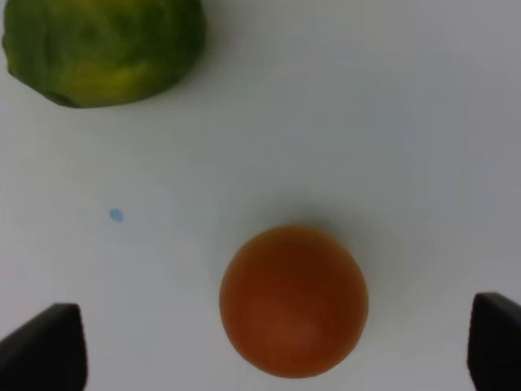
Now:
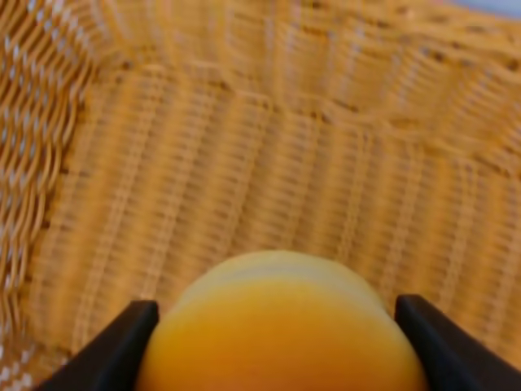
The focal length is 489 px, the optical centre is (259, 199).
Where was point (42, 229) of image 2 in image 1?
out of view
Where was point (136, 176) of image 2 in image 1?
out of view
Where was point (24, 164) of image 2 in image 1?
out of view
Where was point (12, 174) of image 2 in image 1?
out of view
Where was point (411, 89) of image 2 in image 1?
out of view
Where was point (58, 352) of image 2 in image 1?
out of view
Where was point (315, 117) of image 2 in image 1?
out of view
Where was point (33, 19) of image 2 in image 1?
out of view
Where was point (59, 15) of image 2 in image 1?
out of view
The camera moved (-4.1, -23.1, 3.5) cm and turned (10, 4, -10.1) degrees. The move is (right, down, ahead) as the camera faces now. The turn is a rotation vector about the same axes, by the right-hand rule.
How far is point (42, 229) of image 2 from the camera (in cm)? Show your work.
Same point in image 1: out of view, so can't triangulate
Depth by eye ~ 20.9 cm
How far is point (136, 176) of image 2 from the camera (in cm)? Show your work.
Same point in image 1: out of view, so can't triangulate
Depth by eye ~ 21.3 cm
